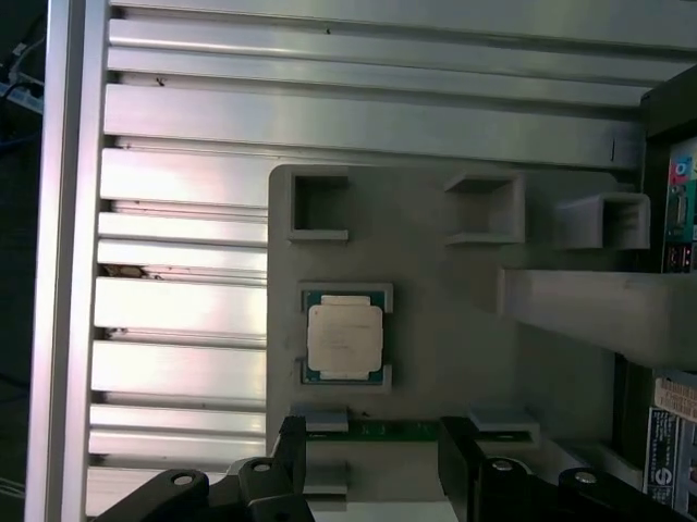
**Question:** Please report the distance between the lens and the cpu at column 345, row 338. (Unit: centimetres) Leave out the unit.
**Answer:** 24.8

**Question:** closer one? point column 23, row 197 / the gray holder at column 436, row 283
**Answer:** gray holder at column 436, row 283

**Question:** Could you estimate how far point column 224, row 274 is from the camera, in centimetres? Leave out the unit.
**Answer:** 26.8

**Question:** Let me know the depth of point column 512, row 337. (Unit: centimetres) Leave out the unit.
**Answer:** 26.7

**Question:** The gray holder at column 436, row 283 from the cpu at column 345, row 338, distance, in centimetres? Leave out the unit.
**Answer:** 6.5

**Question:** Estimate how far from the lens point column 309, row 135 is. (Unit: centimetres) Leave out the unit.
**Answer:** 26.7

